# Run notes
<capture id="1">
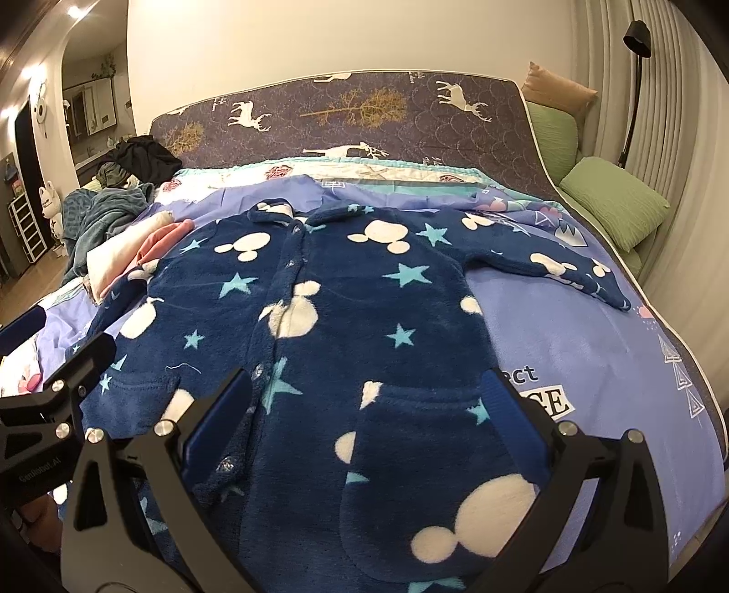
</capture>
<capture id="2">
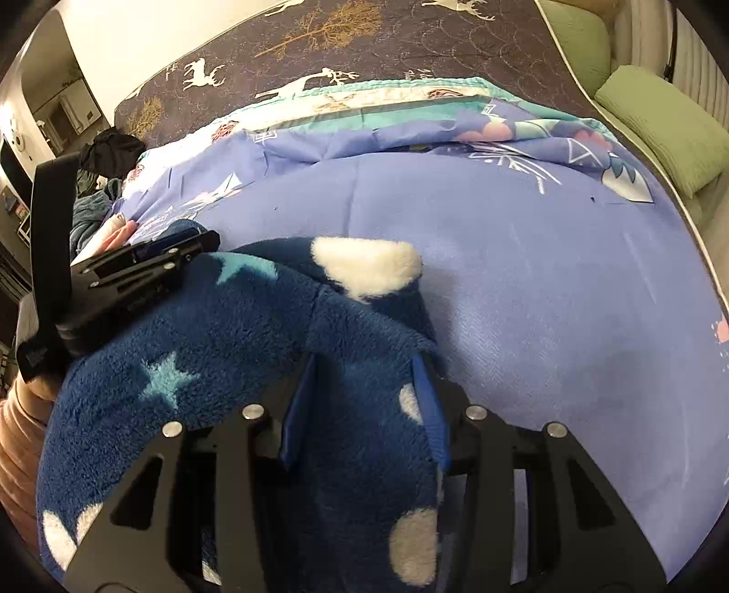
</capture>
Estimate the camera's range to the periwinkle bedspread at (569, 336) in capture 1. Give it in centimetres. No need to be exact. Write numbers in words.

twenty-six centimetres

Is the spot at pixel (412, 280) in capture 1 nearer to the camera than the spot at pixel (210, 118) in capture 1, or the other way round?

the spot at pixel (412, 280) in capture 1

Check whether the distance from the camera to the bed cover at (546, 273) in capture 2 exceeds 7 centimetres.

yes

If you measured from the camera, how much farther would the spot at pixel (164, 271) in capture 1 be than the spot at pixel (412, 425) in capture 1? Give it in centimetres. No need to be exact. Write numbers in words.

fifteen centimetres

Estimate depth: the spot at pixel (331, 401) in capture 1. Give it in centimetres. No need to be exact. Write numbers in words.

twenty-one centimetres

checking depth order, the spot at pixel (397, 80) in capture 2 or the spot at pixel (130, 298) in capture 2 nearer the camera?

the spot at pixel (130, 298) in capture 2

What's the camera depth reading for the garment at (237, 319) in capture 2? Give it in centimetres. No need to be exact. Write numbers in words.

thirteen centimetres

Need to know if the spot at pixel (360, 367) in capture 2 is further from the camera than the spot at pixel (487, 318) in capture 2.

no

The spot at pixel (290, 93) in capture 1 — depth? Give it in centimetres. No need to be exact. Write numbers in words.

one hundred five centimetres

